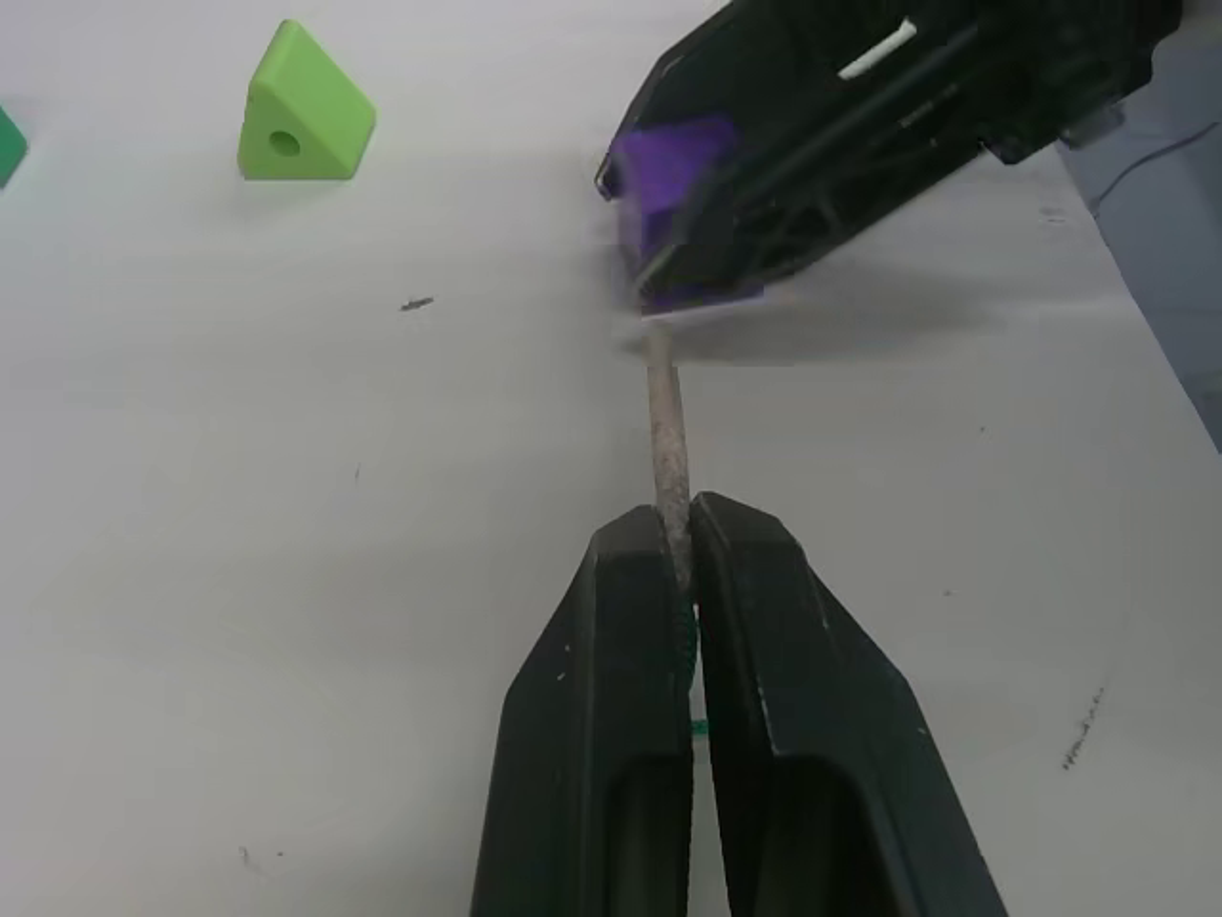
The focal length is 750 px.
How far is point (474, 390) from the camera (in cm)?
15.2
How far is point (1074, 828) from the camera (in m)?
0.103
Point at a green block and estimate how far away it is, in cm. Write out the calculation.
Location: (308, 125)
Edge pixels: (298, 177), (322, 48)
Apparent span = sqrt((322 - 298)**2 + (177 - 48)**2) = 131 px
True span ~ 3.3 cm
Distance = focal length * true span / apparent span = 750 * 3.3 / 131 = 18.9 cm
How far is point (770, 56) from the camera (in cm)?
15.6
